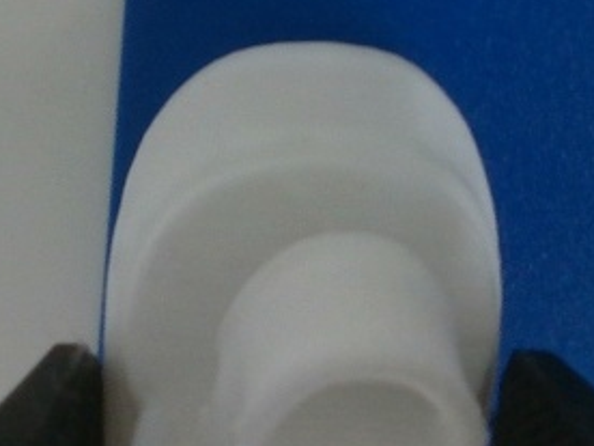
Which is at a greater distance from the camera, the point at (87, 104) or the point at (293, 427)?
point at (87, 104)
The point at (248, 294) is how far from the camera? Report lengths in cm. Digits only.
11.5
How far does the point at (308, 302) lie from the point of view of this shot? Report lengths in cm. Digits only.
10.9
